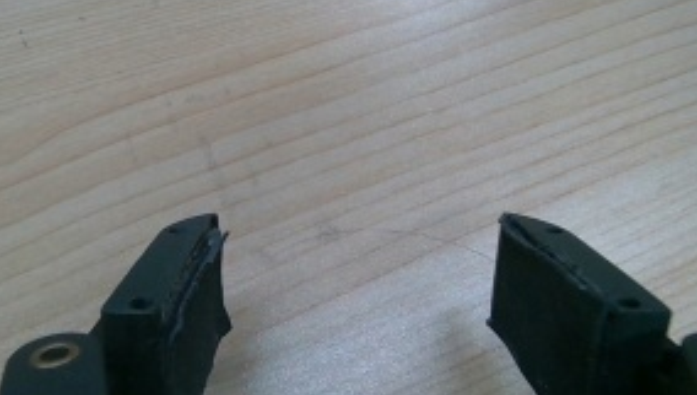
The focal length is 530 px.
> Is the spot at (x=511, y=231) farther from the camera than the spot at (x=474, y=150), or is it the other way around? Answer in JSON.
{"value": "spot at (x=474, y=150)"}
> How far off is the spot at (x=447, y=187) from whoever took this picture in millimeters? Roughly is fine. Answer in JSON.
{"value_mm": 140}
> From where this photo was taken, how far away is the spot at (x=126, y=256) in millimeters? Roughly is fine. Answer in JSON.
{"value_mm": 126}
> Is the spot at (x=150, y=13) or is the spot at (x=573, y=334) the farther one from the camera? Answer in JSON.
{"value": "spot at (x=150, y=13)"}
> Let me know the depth of the spot at (x=339, y=285). Measure in millimeters. Roughly is fine. Answer in JSON.
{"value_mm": 124}
